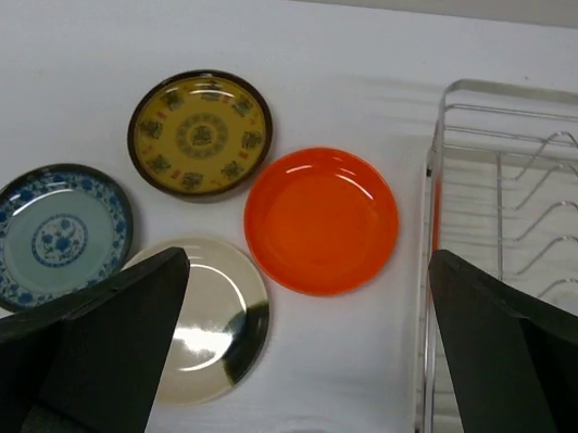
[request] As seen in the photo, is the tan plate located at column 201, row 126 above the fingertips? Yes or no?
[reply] Yes
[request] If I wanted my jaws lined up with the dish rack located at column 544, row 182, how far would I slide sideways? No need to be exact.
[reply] Right by 24 centimetres
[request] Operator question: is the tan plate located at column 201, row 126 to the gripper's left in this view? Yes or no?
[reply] Yes
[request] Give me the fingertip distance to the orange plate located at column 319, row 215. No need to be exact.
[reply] 28 centimetres
